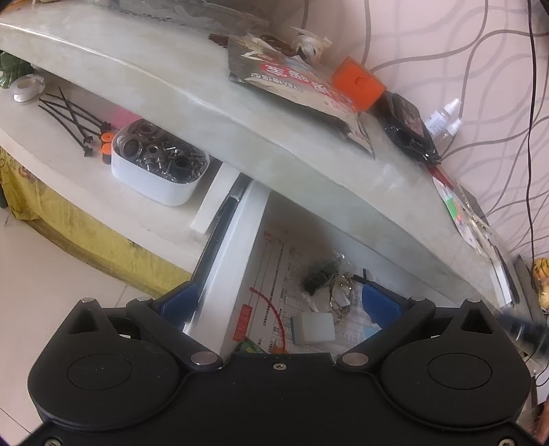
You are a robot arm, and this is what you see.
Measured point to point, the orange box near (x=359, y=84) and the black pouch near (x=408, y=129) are 9.9cm apart.
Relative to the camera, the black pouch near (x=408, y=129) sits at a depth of 33.1cm.
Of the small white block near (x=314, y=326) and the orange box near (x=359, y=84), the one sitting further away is the orange box.
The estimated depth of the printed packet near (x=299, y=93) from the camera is 18.8cm.
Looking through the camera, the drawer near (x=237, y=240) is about 17.1cm away.
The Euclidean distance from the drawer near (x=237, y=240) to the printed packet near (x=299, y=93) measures 12.6cm.
